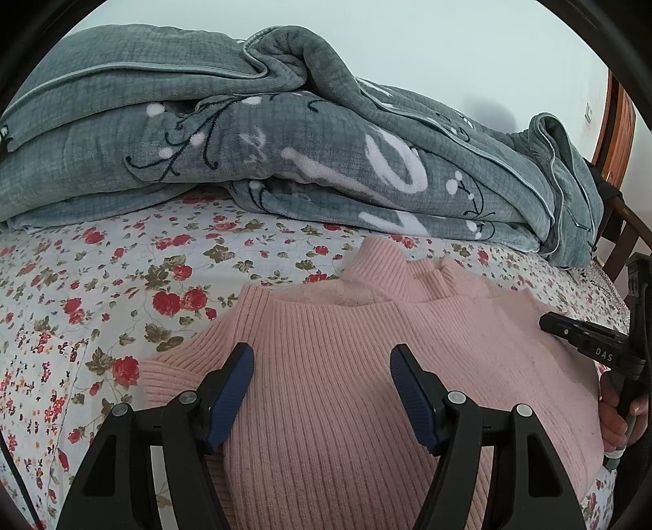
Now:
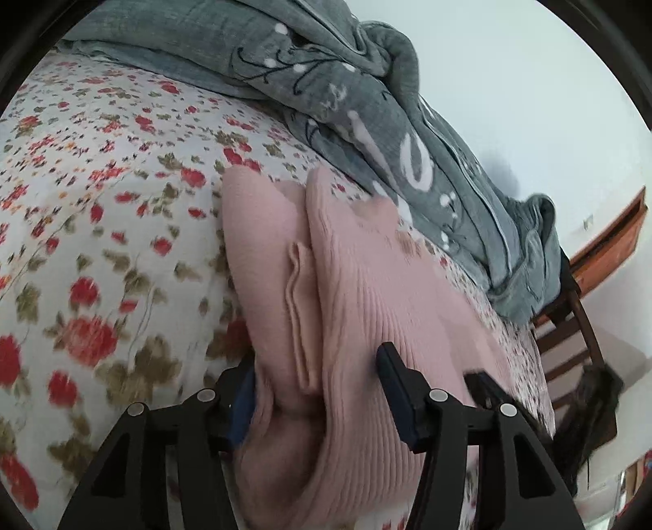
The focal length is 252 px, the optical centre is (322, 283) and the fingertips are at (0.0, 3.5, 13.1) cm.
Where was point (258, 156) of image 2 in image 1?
[200, 277]
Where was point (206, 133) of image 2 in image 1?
[136, 281]
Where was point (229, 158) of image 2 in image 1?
[162, 309]
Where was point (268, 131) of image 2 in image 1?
[210, 226]
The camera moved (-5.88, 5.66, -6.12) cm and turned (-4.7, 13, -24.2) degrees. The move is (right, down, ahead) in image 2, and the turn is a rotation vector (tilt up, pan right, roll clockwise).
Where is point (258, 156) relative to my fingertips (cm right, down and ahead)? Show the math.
In image 1: (200, 277)
Lens distortion: significant, but it mostly cancels in the depth
Without the rotation = (200, 277) rotated by (4.7, -13, 24.2) degrees = (139, 183)
Disparity in x = 139 - 258 = -119 px
Pixels from centre = 139 - 322 = -183 px
Depth = (focal length * move right - pixels from centre * move ahead) / disparity = (252 * (-5.88) - (-183) * (-6.12)) / (-119) = (-1481.76 - 1119.96) / (-119) = -2601.72 / (-119) = 21.9 cm
Right of the camera ~ -6.2 cm
Down from the camera ~ -12.5 cm
Offset = (right, down, depth) - fingertips = (-6.2, -12.5, 21.9) - (0.0, 3.5, 13.1) = (-6.2, -16.0, 8.8) cm
Between the fingers? no
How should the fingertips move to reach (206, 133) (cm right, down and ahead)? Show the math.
In image 1: (136, 281)
Lens distortion: too large to triangulate
Estimated depth ~ 18.3 cm
Right of the camera ~ -10.6 cm
Down from the camera ~ -13.8 cm
Offset = (right, down, depth) - fingertips = (-10.6, -13.8, 18.3) - (0.0, 3.5, 13.1) = (-10.6, -17.3, 5.2) cm
Between the fingers? no
